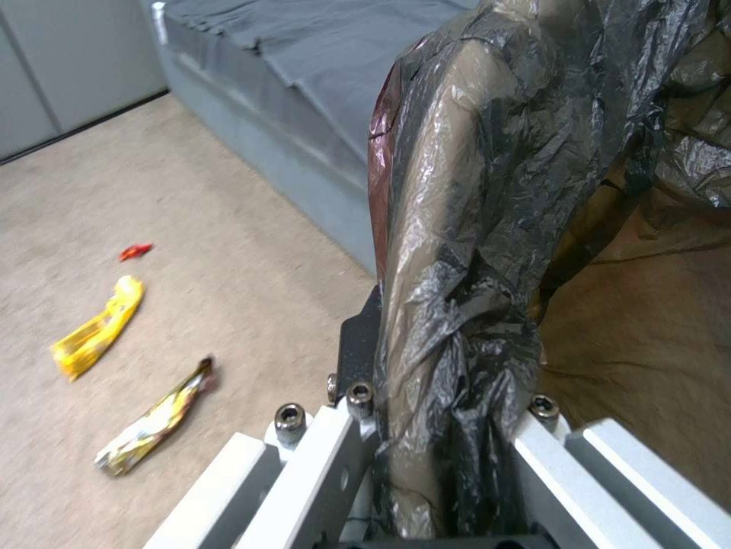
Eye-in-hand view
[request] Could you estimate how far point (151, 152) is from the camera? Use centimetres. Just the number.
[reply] 117.2
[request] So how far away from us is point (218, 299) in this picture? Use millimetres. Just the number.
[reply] 774
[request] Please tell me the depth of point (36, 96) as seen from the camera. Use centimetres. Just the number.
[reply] 122.7
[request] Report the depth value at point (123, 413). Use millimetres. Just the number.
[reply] 616
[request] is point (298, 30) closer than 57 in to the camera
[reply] yes
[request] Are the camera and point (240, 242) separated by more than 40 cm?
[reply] yes
